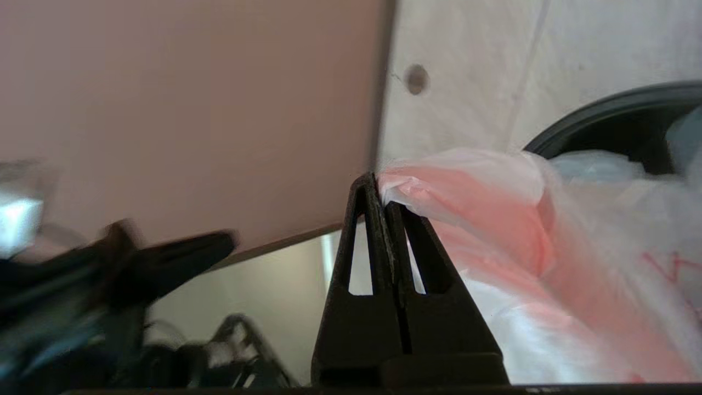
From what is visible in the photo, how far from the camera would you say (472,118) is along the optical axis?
24.98 inches

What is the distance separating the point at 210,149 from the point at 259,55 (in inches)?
7.16

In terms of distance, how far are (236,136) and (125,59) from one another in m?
0.199

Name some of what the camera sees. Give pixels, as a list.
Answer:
- bin (603, 117)
- new bag (493, 219)

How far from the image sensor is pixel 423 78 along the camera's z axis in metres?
0.712

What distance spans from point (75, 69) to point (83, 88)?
0.024 m

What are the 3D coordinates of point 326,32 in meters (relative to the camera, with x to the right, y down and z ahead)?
(-0.048, -0.311, 0.648)

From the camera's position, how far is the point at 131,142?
0.536 metres

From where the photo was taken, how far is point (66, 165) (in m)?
0.499

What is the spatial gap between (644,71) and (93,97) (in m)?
0.733

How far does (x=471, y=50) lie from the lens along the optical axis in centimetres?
61.0

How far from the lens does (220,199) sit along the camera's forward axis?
2.171ft

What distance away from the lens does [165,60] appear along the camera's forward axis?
52.0 cm

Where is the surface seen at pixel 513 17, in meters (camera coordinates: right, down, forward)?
(0.253, -0.287, 0.544)

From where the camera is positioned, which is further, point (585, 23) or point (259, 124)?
point (259, 124)

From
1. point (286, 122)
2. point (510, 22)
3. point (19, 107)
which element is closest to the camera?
point (19, 107)

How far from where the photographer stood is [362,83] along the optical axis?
2.432 feet

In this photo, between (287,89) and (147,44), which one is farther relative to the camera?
(287,89)
